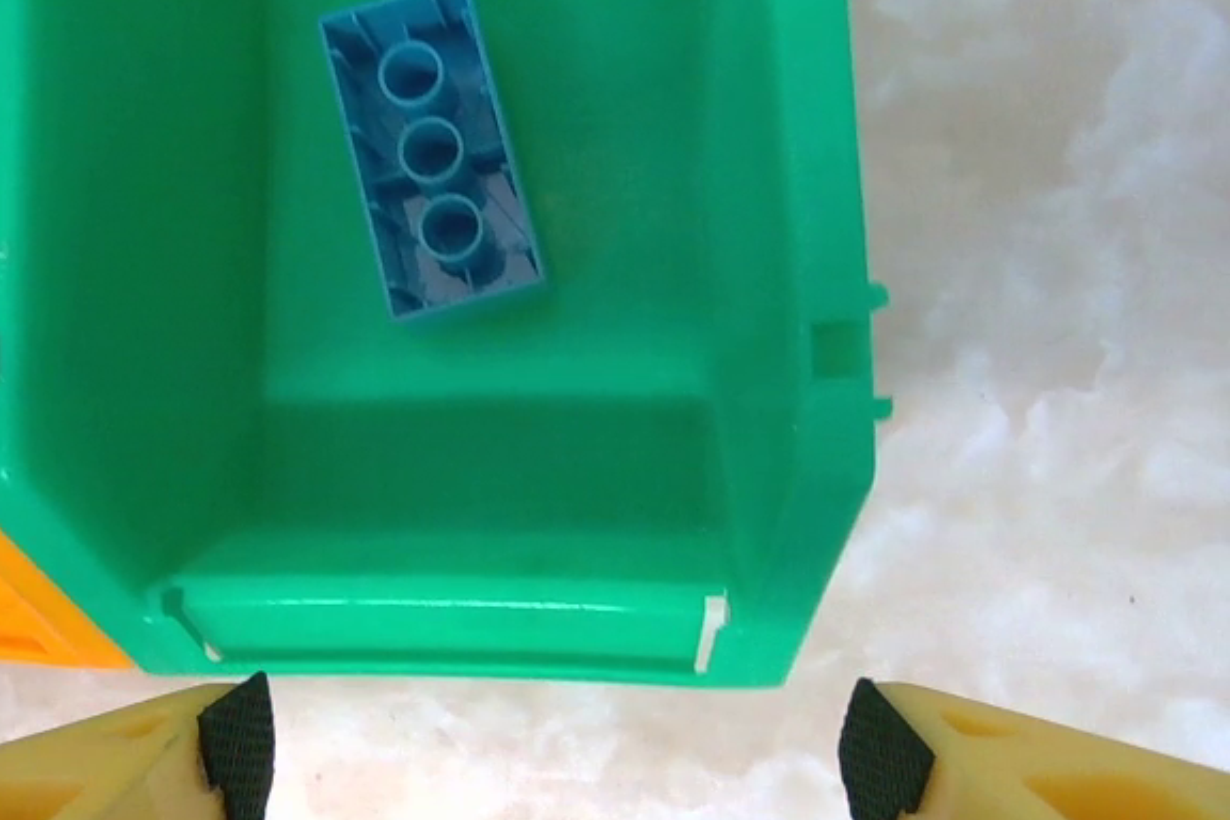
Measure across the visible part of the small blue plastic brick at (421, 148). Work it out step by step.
True size: about 3.1 cm
Edges: (354, 165), (503, 128)
Size in pixels = sqrt((503 - 354)^2 + (165 - 128)^2) = 154 px
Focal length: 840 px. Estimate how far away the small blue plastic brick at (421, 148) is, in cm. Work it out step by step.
Depth = focal length * true size / size in pixels = 840 * 3.1 / 154 = 16.9 cm
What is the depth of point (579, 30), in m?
0.185
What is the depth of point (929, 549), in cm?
17.7
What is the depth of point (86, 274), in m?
0.128
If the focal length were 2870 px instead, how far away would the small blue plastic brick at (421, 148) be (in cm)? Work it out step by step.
Depth = focal length * true size / size in pixels = 2870 * 3.1 / 154 = 57.8 cm
